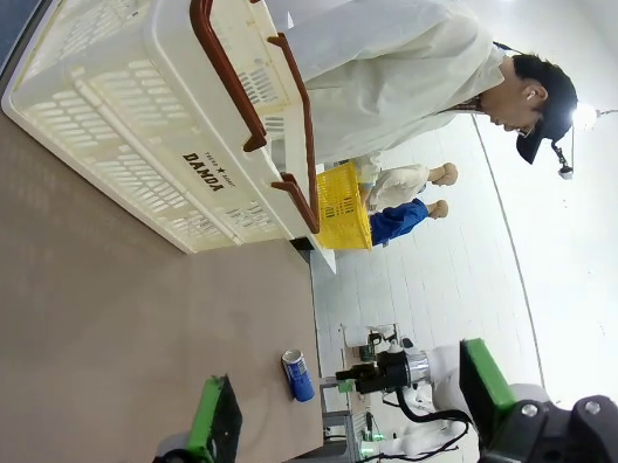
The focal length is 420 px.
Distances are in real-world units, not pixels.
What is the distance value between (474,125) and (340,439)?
4.360 m

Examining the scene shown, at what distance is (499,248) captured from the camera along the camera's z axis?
181.22 inches

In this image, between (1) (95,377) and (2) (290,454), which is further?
(2) (290,454)

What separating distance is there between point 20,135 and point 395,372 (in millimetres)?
876

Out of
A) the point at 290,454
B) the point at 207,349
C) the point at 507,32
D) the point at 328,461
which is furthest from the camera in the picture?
the point at 507,32

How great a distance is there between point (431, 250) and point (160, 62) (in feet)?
16.119

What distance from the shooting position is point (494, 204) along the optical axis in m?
4.822

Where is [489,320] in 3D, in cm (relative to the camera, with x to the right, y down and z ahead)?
(200.1, 99.7, 433.7)

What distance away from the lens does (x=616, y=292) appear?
12.278 feet

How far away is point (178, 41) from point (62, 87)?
0.107 metres

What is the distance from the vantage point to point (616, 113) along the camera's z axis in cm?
439.3

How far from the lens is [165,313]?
1.750 feet

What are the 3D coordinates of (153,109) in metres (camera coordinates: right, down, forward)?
(-0.128, -0.100, 0.323)

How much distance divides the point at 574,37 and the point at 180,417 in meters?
6.790

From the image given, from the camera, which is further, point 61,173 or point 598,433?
point 61,173

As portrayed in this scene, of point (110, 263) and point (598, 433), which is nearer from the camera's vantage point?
point (598, 433)

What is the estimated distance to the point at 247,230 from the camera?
0.564 m

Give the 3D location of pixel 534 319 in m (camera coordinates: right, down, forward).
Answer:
(2.458, 0.971, 4.115)

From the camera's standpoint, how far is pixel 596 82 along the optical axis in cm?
458.5

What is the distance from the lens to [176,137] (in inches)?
14.24

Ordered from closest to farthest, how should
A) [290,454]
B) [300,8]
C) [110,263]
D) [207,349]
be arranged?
[110,263] → [207,349] → [290,454] → [300,8]

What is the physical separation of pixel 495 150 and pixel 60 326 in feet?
17.998

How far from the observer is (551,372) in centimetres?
381.1
